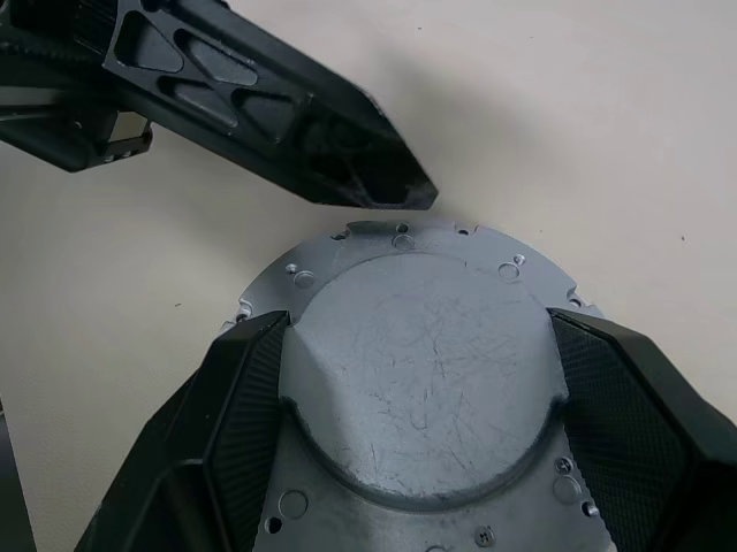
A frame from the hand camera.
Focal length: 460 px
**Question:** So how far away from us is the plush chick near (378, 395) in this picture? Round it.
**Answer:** Not in the image.

